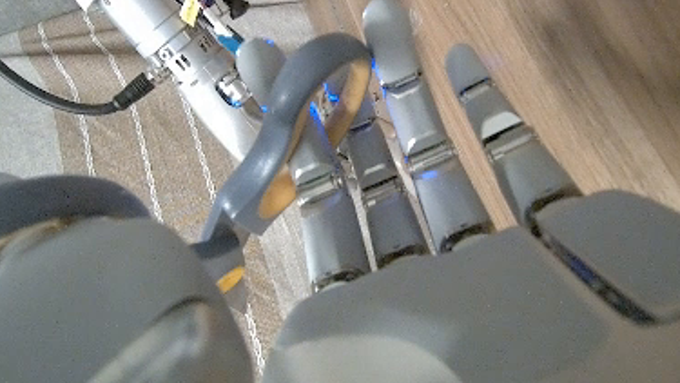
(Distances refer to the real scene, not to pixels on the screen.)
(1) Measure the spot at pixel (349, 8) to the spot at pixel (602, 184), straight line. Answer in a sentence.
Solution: They're about 45.1 cm apart.
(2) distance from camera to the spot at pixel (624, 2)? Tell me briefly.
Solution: Approximately 15.2 cm.
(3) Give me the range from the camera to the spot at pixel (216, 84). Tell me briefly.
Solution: Depth: 29.4 cm.
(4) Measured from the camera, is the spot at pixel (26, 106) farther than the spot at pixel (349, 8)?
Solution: Yep
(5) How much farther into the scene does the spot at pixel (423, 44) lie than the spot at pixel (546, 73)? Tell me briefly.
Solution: Around 14.2 cm deeper.
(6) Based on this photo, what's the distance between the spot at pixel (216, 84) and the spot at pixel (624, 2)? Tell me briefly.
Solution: Estimated: 24.8 cm.
